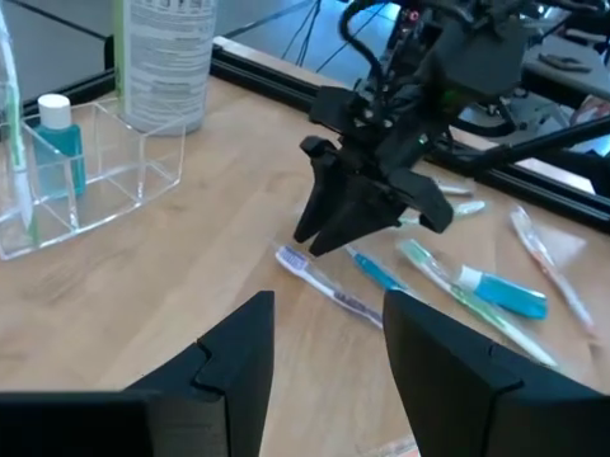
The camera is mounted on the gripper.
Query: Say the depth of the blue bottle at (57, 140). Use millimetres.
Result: 310 millimetres
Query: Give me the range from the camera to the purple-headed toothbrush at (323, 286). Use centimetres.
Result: 37.3 centimetres
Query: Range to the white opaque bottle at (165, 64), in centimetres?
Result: 43.6 centimetres
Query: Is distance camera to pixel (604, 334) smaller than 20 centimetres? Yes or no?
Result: No
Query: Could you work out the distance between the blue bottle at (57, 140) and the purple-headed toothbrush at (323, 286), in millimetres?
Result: 248 millimetres
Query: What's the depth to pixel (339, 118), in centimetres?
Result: 33.0 centimetres
